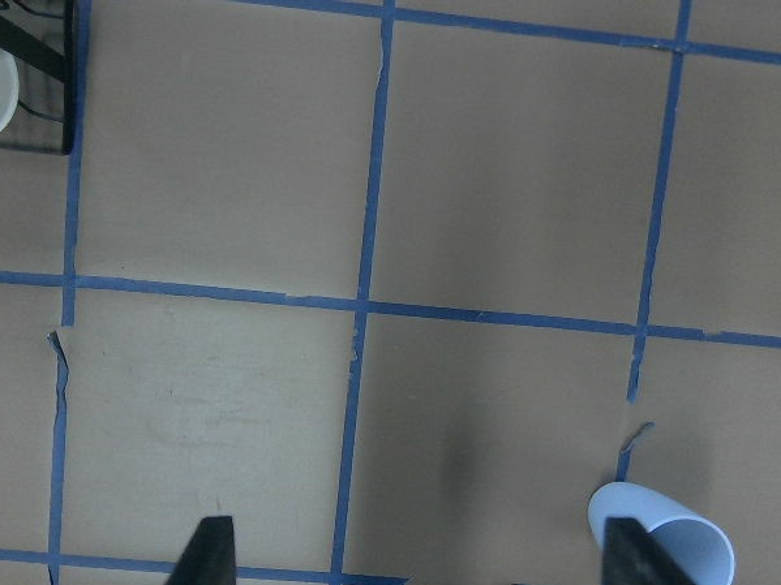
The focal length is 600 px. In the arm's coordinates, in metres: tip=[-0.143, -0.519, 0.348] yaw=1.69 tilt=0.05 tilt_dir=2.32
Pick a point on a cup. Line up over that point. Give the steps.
Cup: pixel (698, 546)
Where the gripper would land: (365, 351)
Error right in the image ≈ 0.252 m
Error up in the image ≈ -0.145 m
Image right, in the arm's axes = (cos(yaw), sin(yaw)) = (cos(1.69), sin(1.69)) = (-0.119, 0.993)
Image up, in the arm's axes = (-sin(yaw), cos(yaw)) = (-0.993, -0.119)
Move = error right × image right + error up × image up = 0.252 × (-0.119, 0.993) + (-0.145) × (-0.993, -0.119) = (0.114, 0.267) m
Target = tip + move = (-0.143, -0.519) + (0.114, 0.267) = (-0.029, -0.252) m
Distance to move = √(0.114² + 0.267²) = 0.290 m
Lined up before the move (within 0.02 m)? 0.290 ≥ 0.02, so no
